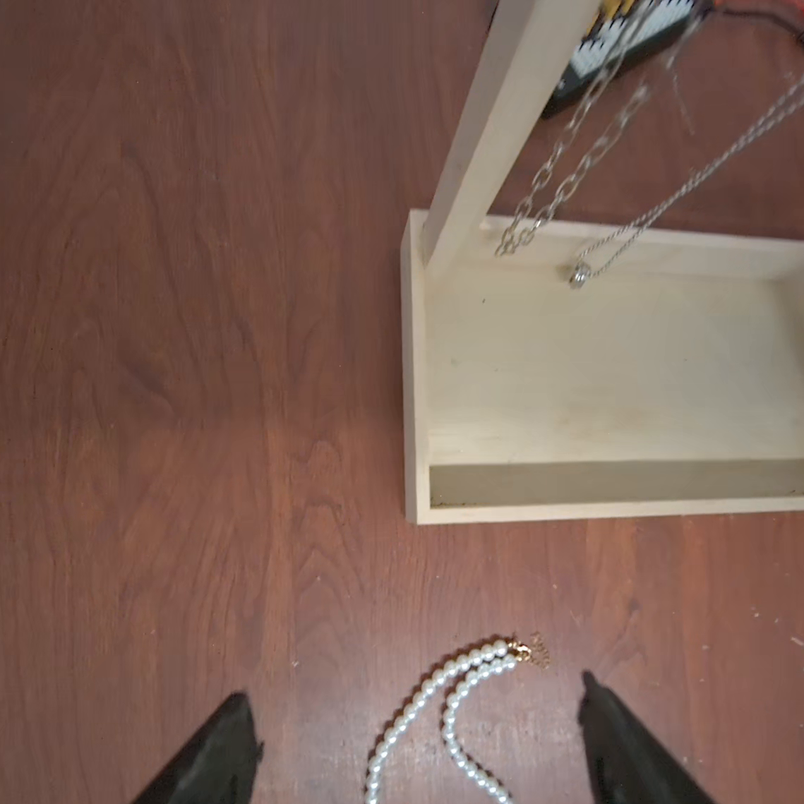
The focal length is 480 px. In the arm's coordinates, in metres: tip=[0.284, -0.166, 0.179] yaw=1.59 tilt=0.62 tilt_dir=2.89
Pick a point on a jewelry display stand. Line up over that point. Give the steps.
Jewelry display stand: at (695, 386)
Where the gripper would land: (365, 577)
Gap right in the image ≈ 0.209 m
Gap up in the image ≈ 0.107 m
Image right, in the arm's axes = (cos(yaw), sin(yaw)) = (cos(1.59), sin(1.59)) = (-0.019, 1.000)
Image up, in the arm's axes = (-sin(yaw), cos(yaw)) = (-1.000, -0.019)
Move = gap right × image right + gap up × image up = 0.209 × (-0.019, 1.000) + 0.107 × (-1.000, -0.019) = (-0.111, 0.207) m
Target = tip + move = (0.284, -0.166) + (-0.111, 0.207) = (0.173, 0.041) m
Distance to move = √((-0.111)² + 0.207²) = 0.235 m
Lined up before moving (within 0.02 m)? 0.235 ≥ 0.02, so no
